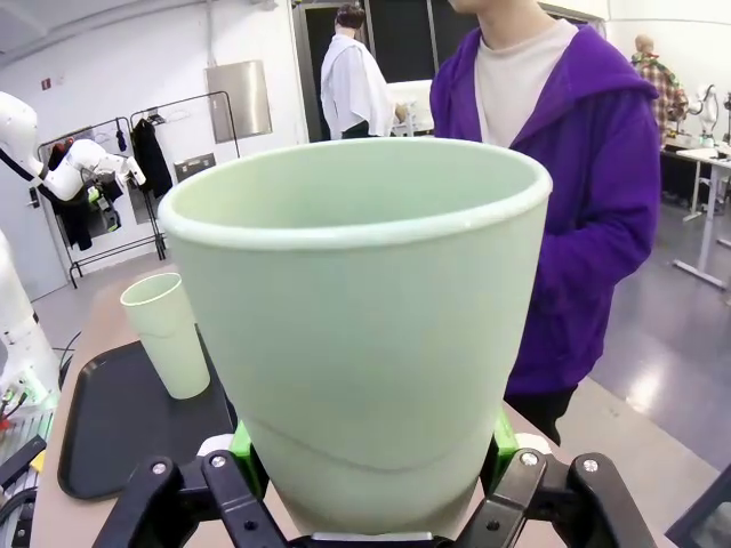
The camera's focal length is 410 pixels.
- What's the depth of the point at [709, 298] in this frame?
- 2.12 meters
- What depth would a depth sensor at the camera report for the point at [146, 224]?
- 3.73 meters
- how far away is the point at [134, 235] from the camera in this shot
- 3.70 meters
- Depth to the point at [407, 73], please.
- 4.40 meters
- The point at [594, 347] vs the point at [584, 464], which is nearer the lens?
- The point at [584, 464]
